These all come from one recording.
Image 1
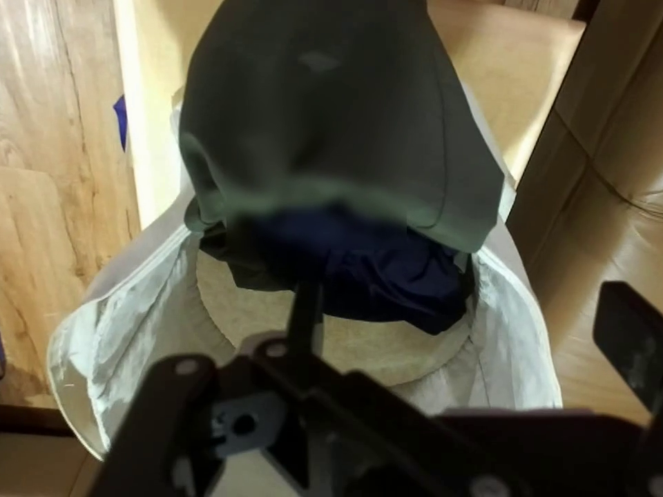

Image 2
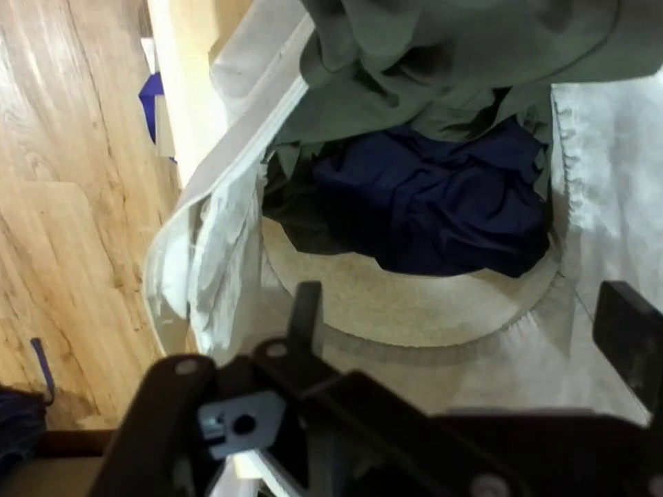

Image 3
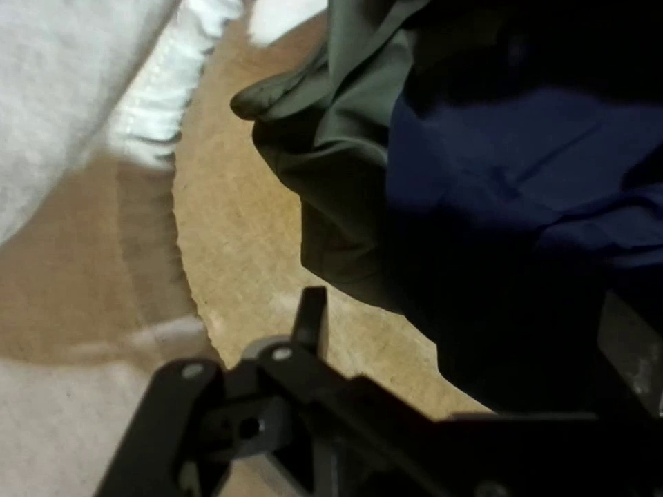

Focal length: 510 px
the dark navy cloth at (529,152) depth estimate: 19.7 centimetres
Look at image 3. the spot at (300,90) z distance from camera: 22.6 centimetres
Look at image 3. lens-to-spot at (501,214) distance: 22.8 centimetres
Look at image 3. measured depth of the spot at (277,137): 25.4 centimetres
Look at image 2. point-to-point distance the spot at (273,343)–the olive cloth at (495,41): 17.2 centimetres
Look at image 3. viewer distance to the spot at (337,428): 8.9 centimetres
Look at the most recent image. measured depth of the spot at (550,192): 20.6 centimetres
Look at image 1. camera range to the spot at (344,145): 23.0 centimetres
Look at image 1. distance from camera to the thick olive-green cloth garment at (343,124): 23.1 centimetres
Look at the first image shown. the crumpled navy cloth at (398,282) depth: 59.0 centimetres
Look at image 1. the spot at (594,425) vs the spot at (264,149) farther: the spot at (264,149)
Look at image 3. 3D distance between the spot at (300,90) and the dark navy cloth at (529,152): 10.2 centimetres
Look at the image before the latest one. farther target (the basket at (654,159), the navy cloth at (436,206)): the navy cloth
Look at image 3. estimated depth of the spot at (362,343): 32.5 centimetres
